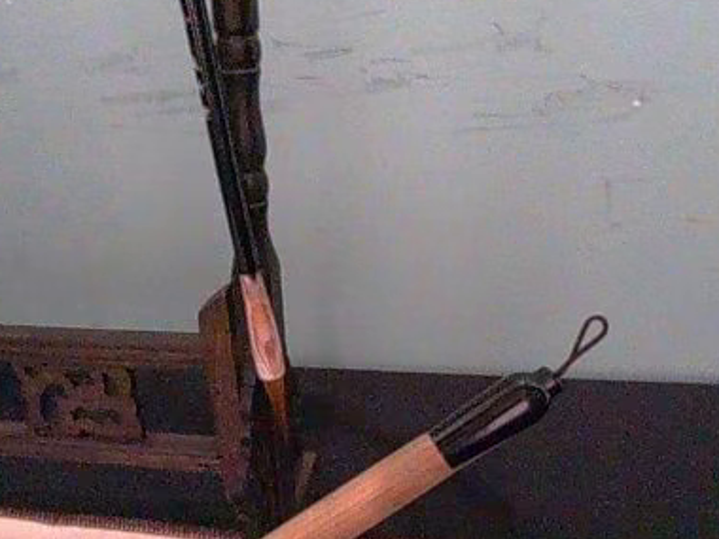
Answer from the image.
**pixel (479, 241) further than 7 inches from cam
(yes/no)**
Yes

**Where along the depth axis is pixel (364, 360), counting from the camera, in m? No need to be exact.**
It's about 0.45 meters away.

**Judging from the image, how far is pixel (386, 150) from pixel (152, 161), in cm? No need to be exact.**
roughly 13 centimeters

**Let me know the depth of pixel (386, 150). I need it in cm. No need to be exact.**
Maybe 39 centimeters.

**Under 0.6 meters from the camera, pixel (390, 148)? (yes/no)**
Yes

